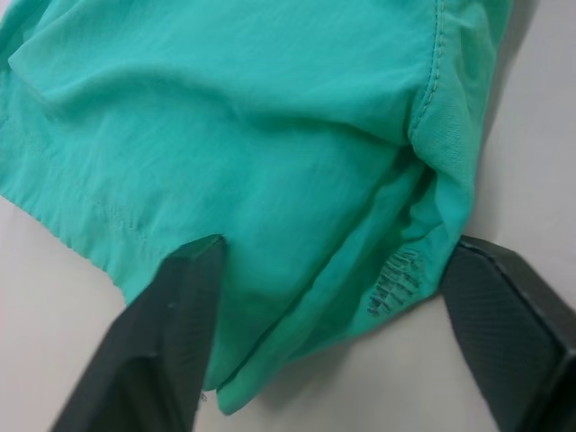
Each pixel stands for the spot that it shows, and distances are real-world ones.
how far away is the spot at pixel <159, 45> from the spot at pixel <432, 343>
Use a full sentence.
Between the spot at pixel <432, 343> and the spot at pixel <159, 45>, the distance is 129 millimetres.
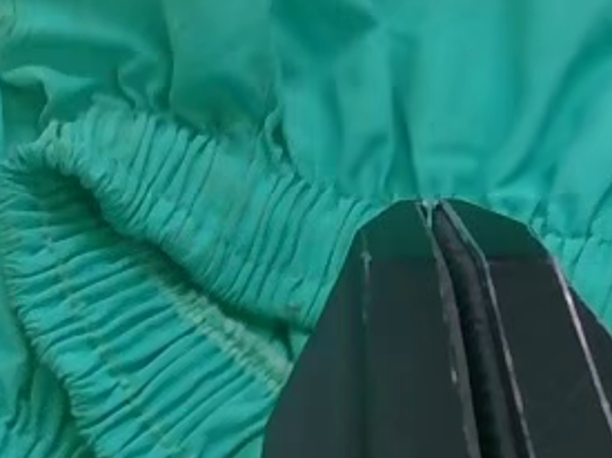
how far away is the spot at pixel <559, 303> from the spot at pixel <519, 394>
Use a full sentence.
Between the spot at pixel <519, 394> and the spot at pixel <559, 303>, the distance is 10 millimetres.
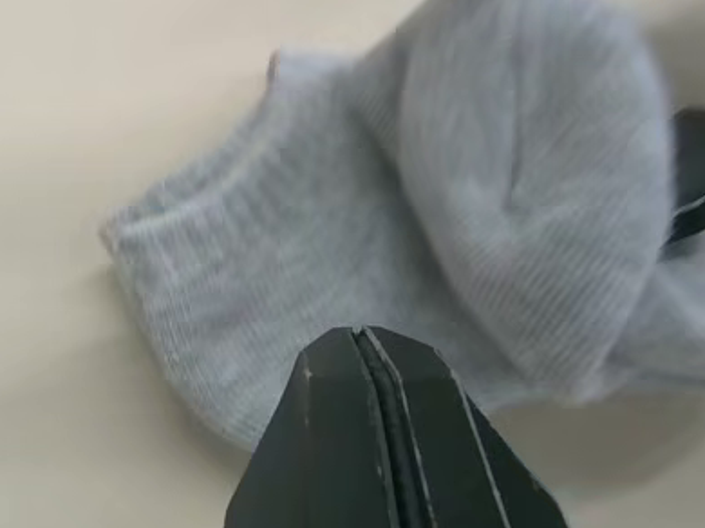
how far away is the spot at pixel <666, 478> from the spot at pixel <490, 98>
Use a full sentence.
Between the spot at pixel <490, 98> and the spot at pixel <666, 478>, the distance is 70 millimetres.
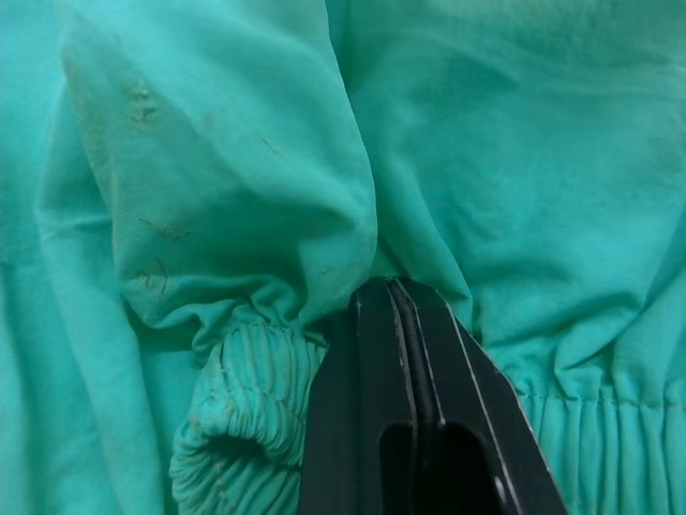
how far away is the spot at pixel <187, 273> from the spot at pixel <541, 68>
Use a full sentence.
Between the spot at pixel <541, 68> and the spot at pixel <187, 273>, the distance is 77 millimetres.
